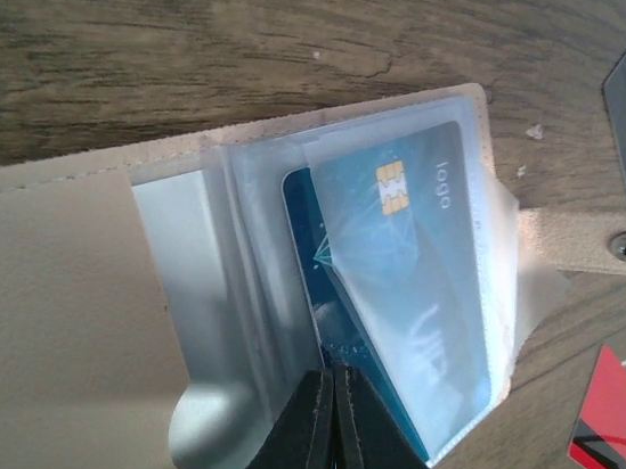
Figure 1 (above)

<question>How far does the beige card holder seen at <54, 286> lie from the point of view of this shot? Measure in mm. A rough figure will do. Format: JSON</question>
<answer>{"estimate_mm": 66}</answer>
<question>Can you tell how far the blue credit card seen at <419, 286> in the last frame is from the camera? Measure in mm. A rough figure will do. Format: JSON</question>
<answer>{"estimate_mm": 106}</answer>
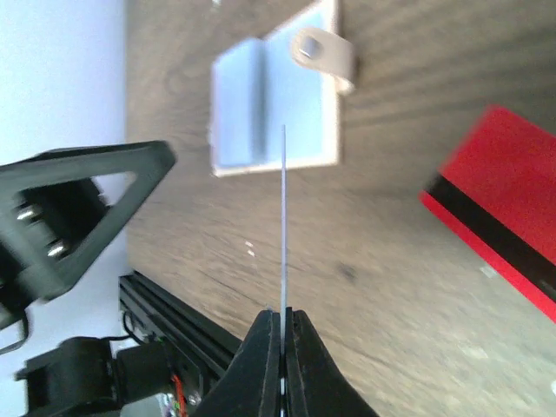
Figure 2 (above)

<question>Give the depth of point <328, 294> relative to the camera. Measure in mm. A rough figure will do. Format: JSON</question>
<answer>{"estimate_mm": 222}</answer>
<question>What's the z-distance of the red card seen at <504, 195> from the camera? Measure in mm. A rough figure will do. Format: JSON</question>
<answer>{"estimate_mm": 141}</answer>
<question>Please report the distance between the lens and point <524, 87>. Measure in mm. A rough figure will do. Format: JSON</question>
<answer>{"estimate_mm": 135}</answer>
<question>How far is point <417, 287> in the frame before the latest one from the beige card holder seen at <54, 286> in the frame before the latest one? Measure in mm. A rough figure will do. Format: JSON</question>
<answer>{"estimate_mm": 74}</answer>
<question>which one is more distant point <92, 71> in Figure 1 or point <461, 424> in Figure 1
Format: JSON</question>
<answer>{"estimate": "point <461, 424> in Figure 1"}</answer>
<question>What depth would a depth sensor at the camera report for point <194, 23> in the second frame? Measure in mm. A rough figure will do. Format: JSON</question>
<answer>{"estimate_mm": 379}</answer>
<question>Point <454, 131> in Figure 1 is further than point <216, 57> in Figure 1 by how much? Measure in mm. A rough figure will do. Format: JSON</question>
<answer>{"estimate_mm": 26}</answer>
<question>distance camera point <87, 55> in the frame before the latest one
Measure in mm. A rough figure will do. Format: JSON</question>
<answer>{"estimate_mm": 72}</answer>
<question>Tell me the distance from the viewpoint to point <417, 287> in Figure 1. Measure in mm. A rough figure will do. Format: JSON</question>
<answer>{"estimate_mm": 105}</answer>
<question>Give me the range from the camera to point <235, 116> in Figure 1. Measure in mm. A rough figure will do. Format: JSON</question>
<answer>{"estimate_mm": 88}</answer>
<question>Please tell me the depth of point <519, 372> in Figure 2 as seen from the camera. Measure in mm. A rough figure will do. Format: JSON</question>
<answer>{"estimate_mm": 138}</answer>
